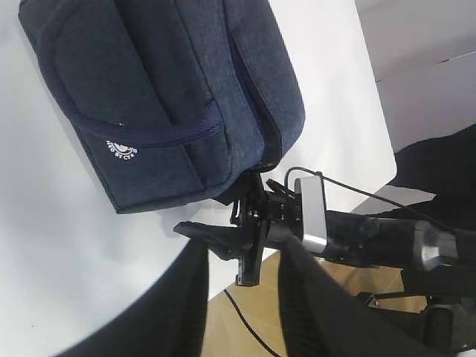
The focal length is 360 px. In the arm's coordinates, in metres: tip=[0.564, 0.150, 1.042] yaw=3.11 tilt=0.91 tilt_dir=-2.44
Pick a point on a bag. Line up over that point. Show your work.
Bag: at (177, 93)
Spot straight below the gripper: (7, 243)
Gap right in the picture: about 0.071 m
Gap up in the picture: about 0.122 m
Picture right, in the arm's axes = (cos(yaw), sin(yaw)) = (cos(3.11), sin(3.11)) = (-1.000, 0.032)
Picture up, in the arm's axes = (-sin(yaw), cos(yaw)) = (-0.032, -1.000)
Move = gap right * picture right + gap up * picture up = 0.071 * (-1.000, 0.032) + 0.122 * (-0.032, -1.000) = (-0.075, -0.120) m
Target = tip + move = (0.564, 0.150) + (-0.075, -0.120) = (0.489, 0.030) m
Length of the move = sqrt((-0.075)^2 + (-0.120)^2) = 0.142 m
Lined up before moving (within 0.02 m)? 0.142 >= 0.02, so no
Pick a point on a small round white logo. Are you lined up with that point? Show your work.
Small round white logo: at (123, 152)
Spot straight below the gripper: (7, 243)
Gap right in the picture: about 0.077 m
Gap up in the picture: about 0.090 m
Picture right, in the arm's axes = (cos(yaw), sin(yaw)) = (cos(3.11), sin(3.11)) = (-1.000, 0.032)
Picture up, in the arm's axes = (-sin(yaw), cos(yaw)) = (-0.032, -1.000)
Move = gap right * picture right + gap up * picture up = 0.077 * (-1.000, 0.032) + 0.090 * (-0.032, -1.000) = (-0.080, -0.088) m
Target = tip + move = (0.564, 0.150) + (-0.080, -0.088) = (0.484, 0.062) m
Length of the move = sqrt((-0.080)^2 + (-0.088)^2) = 0.119 m
Lined up (within 0.02 m)? 0.119 >= 0.02, so no
